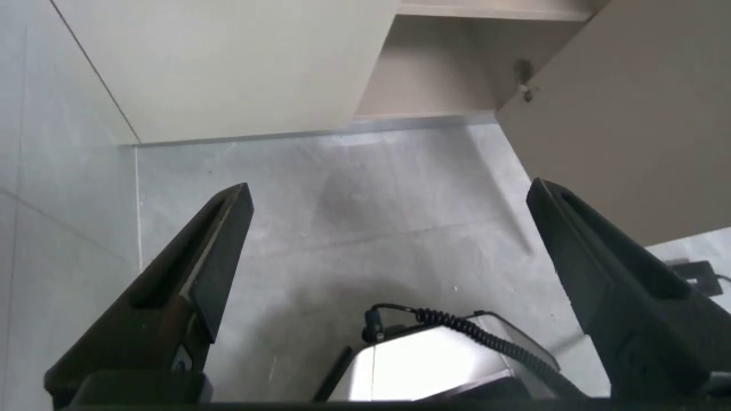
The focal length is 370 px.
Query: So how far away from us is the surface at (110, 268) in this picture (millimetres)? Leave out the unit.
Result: 547
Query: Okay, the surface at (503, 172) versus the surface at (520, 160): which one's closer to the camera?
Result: surface at (520, 160)
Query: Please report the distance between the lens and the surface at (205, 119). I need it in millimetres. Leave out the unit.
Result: 628
